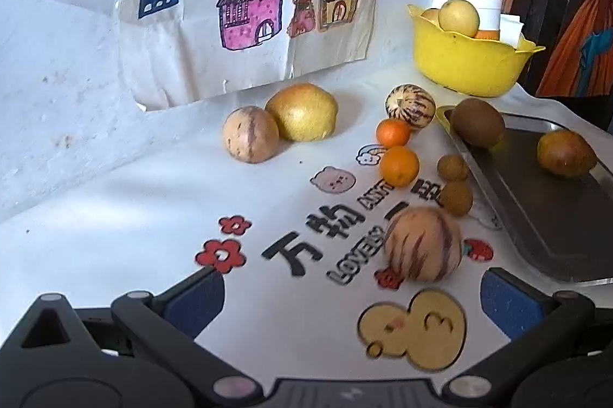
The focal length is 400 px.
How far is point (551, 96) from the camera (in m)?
1.01
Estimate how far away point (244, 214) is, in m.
0.27
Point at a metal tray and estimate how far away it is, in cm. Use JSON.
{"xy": [585, 229], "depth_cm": 32.6}
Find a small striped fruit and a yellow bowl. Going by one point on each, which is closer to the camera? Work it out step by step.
Small striped fruit: at (422, 241), depth ≈ 22.8 cm
Yellow bowl: at (467, 65), depth ≈ 52.4 cm
Depths: 22.8 < 52.4
Closer to the camera: small striped fruit
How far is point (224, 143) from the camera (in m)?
0.32
